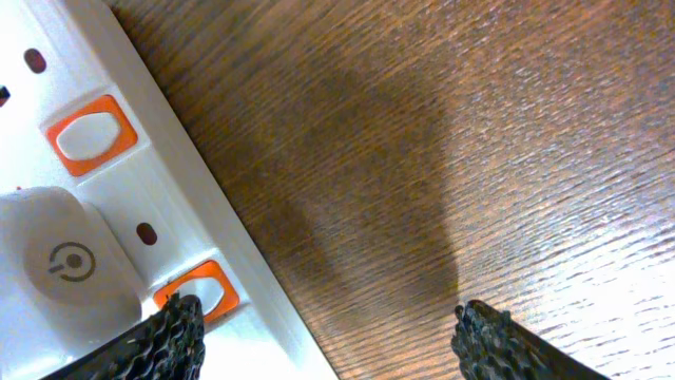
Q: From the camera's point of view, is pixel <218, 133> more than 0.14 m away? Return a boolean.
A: False
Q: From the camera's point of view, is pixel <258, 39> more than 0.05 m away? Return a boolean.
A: True
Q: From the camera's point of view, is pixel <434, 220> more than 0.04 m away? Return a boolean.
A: True
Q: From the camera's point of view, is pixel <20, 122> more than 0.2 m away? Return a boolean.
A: False
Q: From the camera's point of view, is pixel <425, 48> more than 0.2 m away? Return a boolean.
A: False
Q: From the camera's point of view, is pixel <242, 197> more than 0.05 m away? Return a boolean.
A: True
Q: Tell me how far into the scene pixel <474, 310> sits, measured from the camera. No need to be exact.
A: 0.09 m.
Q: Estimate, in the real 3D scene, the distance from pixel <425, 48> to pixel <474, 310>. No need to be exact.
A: 0.07 m.
